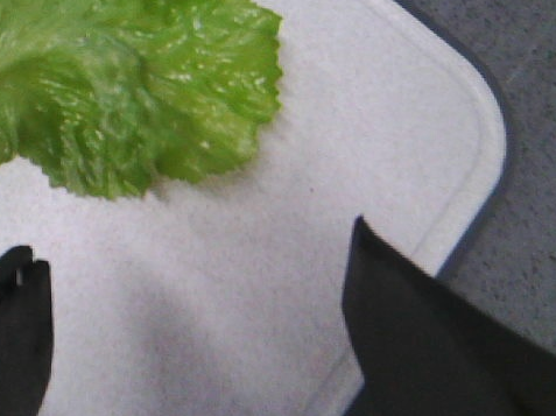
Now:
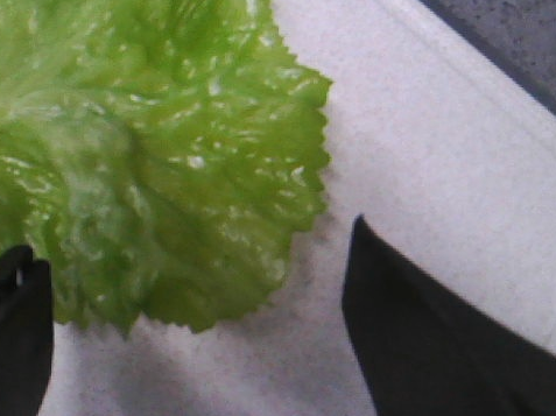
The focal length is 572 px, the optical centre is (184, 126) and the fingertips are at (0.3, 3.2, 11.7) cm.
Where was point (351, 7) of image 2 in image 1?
out of view
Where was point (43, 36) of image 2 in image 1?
out of view
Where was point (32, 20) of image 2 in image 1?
out of view
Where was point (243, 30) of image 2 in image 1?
out of view
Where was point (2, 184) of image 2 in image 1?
[43, 100]
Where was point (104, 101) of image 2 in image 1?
[116, 36]
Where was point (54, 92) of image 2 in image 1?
[79, 29]
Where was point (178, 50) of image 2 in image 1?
[167, 1]
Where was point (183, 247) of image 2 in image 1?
[181, 133]
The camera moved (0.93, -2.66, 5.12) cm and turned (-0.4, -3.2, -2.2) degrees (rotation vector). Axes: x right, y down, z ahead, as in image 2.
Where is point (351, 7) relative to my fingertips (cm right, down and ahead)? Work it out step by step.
Match in image 1: out of view, so can't triangulate
Depth ≈ 18.0 cm
Right of the camera = (x − centre x) × depth / focal length = (351 − 184) × 18.0 / 572 = 5.3 cm
Down from the camera = (y − centre y) × depth / focal length = (7 − 126) × 18.0 / 572 = -3.7 cm
From the fingertips = (right, down, depth) − fingertips = (5.3, -3.7, 18.0) − (0.3, 3.2, 11.7) = (5.0, -6.9, 6.3) cm
Between the fingers? no
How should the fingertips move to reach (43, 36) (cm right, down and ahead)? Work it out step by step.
Match in image 1: out of view, so can't triangulate
Depth ≈ 15.1 cm
Right of the camera = (x − centre x) × depth / focal length = (43 − 184) × 15.1 / 572 = -3.7 cm
Down from the camera = (y − centre y) × depth / focal length = (36 − 126) × 15.1 / 572 = -2.4 cm
From the fingertips = (right, down, depth) − fingertips = (-3.7, -2.4, 15.1) − (0.3, 3.2, 11.7) = (-4.0, -5.6, 3.4) cm
Between the fingers? no
